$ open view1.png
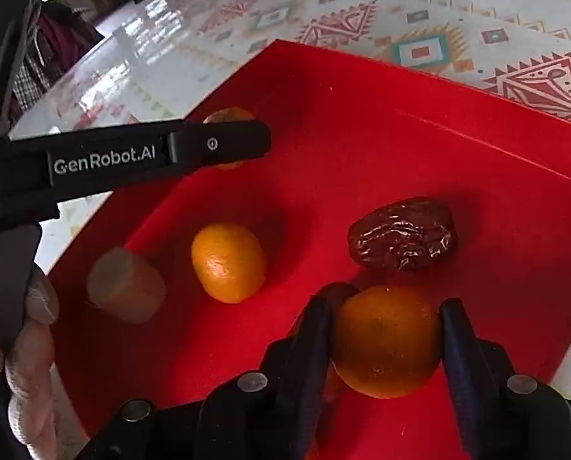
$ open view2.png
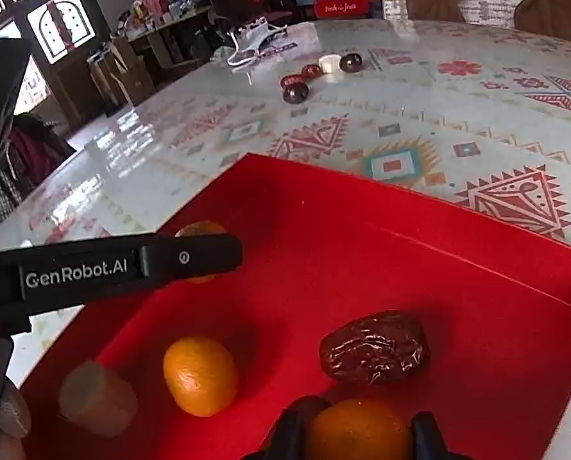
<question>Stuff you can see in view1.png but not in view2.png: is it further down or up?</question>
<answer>down</answer>
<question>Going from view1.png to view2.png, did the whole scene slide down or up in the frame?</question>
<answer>down</answer>
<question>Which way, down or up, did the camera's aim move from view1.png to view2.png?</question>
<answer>up</answer>
